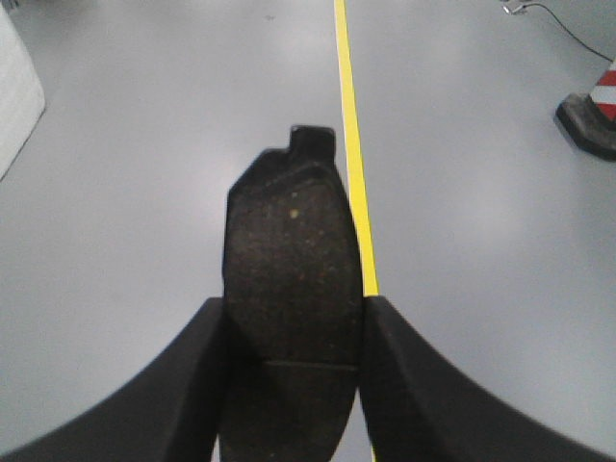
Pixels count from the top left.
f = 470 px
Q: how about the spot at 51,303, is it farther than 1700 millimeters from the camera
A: No.
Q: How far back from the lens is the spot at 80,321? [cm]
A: 116.7 centimeters.
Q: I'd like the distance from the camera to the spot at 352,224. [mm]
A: 118 millimeters.
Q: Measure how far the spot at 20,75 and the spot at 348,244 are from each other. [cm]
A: 172.1 centimeters.
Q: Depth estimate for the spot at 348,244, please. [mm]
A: 115 millimeters.
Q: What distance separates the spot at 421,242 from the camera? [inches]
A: 56.0 inches.
